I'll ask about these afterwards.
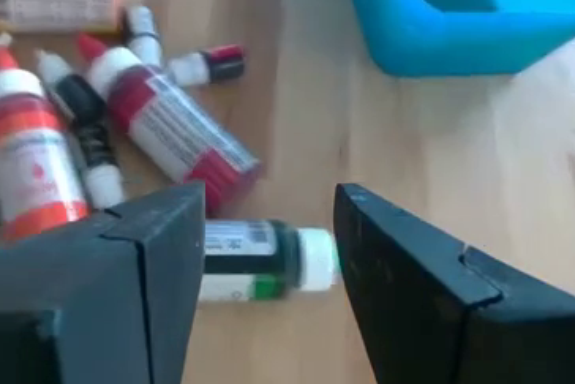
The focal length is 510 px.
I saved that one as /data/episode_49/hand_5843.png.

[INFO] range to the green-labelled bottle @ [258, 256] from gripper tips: 11.1 cm.
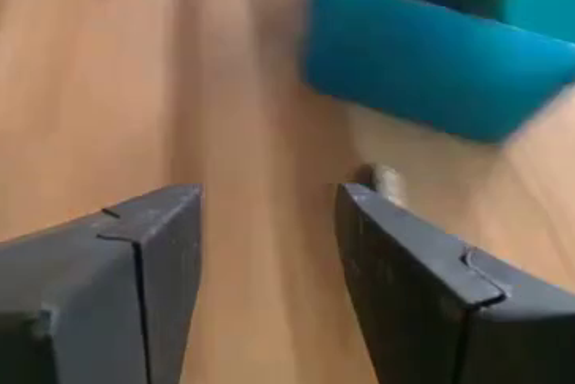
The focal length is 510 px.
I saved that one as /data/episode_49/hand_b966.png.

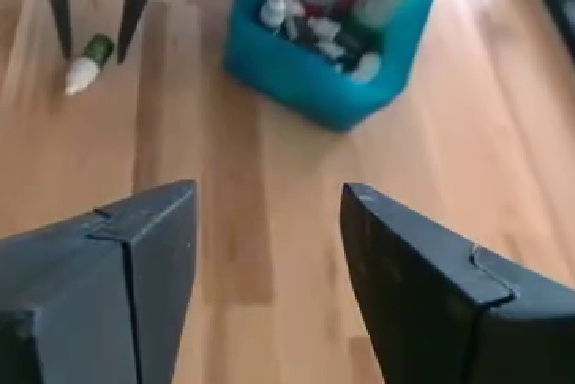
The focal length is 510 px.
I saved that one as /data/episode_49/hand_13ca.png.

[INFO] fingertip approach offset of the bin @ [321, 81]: 23.0 cm.
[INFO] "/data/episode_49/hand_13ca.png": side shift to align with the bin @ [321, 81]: Right: 5.1 cm.
